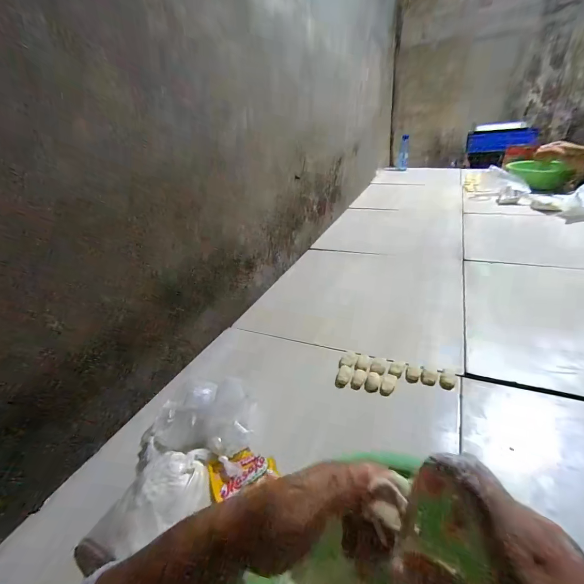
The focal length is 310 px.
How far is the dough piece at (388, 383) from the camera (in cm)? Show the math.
Opposite edges: (391, 374), (384, 396)
True size ~ 3.8 cm
Size in the image = sqrt((391 - 384)**2 + (396 - 374)**2) = 23 px
Depth = focal length * true size / size in the image = 310 * 3.8 / 23 = 51.2 cm
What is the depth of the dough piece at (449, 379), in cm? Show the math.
Opposite edges: (448, 370), (448, 390)
True size ~ 3.4 cm
Size in the image = 390 - 370 = 20 px
Depth = focal length * true size / size in the image = 310 * 3.4 / 20 = 52.7 cm
